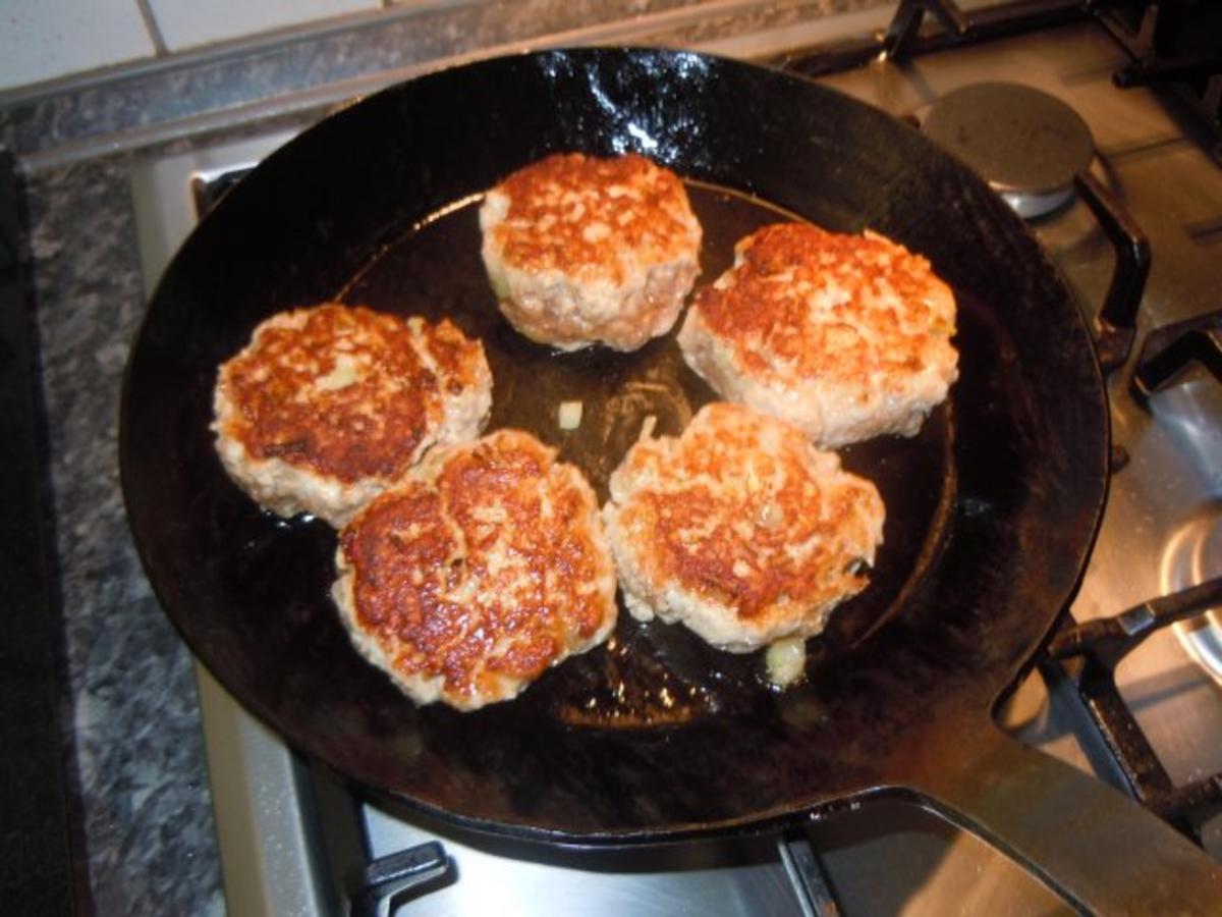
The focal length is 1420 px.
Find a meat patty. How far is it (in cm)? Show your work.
Pixel: (477, 571)
Edge pixels: (356, 647), (594, 497)
Span in pixels = √((594 − 356)² + (647 − 497)²) = 281 px
Actual span ≈ 8.5 cm
Distance from the camera = focal length × actual span ÷ span in pixels = 1420 × 8.5 ÷ 281 = 43.0 cm
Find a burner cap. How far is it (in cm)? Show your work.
Pixel: (1014, 142)
Edge pixels: (935, 102), (1076, 172)
Span in pixels = √((1076 − 935)² + (172 − 102)²) = 157 px
Actual span ≈ 5.9 cm
Distance from the camera = focal length × actual span ÷ span in pixels = 1420 × 5.9 ÷ 157 = 53.4 cm
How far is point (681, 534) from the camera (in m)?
0.438
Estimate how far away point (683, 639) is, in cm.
44.5
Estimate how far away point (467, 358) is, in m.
0.470
